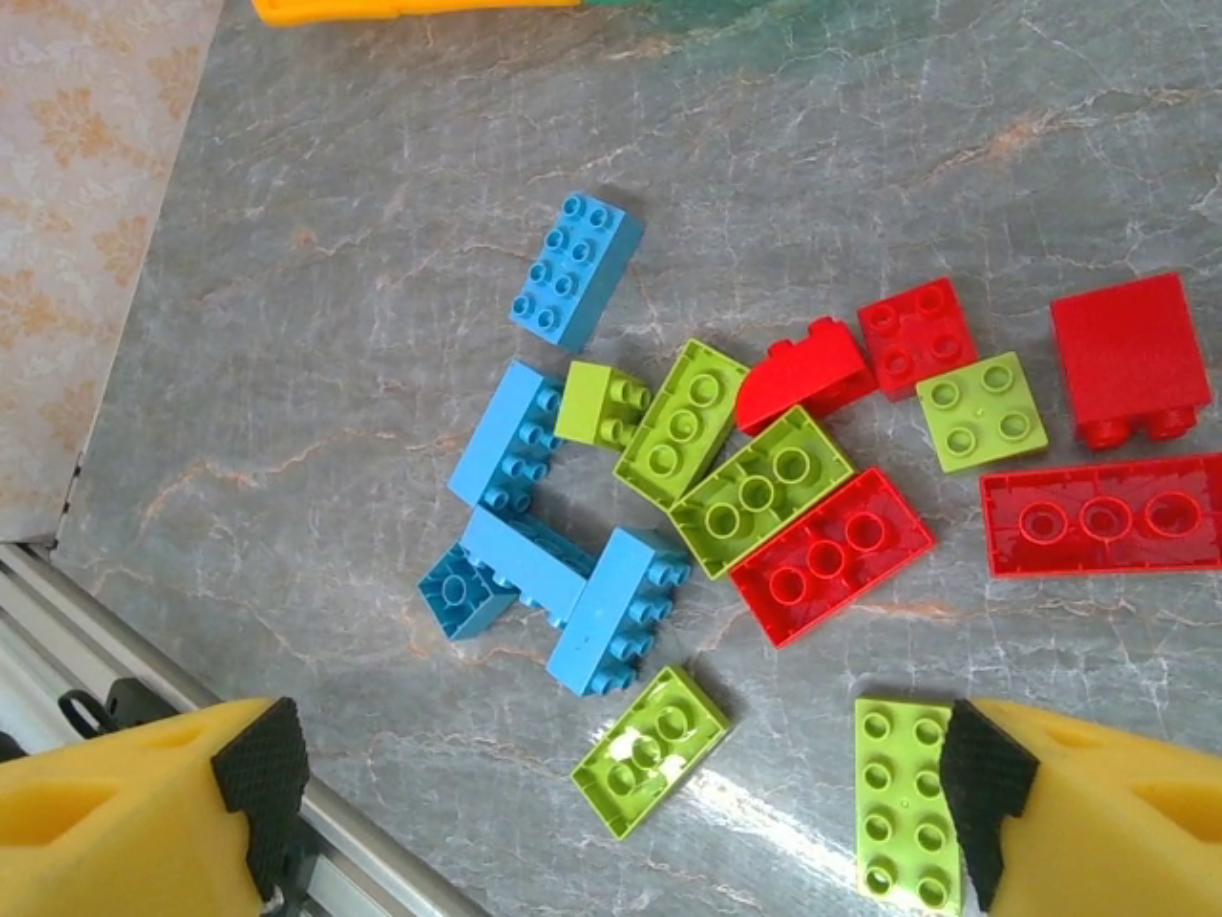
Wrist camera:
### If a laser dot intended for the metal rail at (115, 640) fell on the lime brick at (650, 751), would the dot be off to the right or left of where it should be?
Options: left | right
right

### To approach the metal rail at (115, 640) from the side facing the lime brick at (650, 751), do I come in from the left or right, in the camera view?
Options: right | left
right

